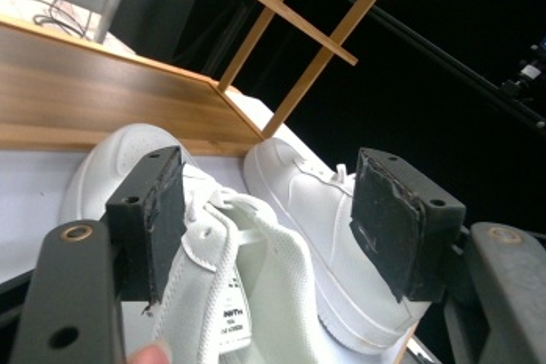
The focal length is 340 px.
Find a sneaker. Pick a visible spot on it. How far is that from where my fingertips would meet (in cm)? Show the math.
Where the fingertips would meet: at (263, 163), depth ≈ 10.8 cm
Sneaker: at (305, 189), depth ≈ 35.6 cm
Ahead = object depth - fingertip depth = 35.6 - 10.8 = 24.8 cm
Right of the fingertips ≈ 5.5 cm
Down from the fingertips ≈ 1.7 cm
Distance = √(ahead² + right² + down²) = √(24.8² + 5.5² + 1.7²) = 25.5 cm
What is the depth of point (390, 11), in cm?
127.8
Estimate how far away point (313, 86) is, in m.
1.453
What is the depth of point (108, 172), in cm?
22.4
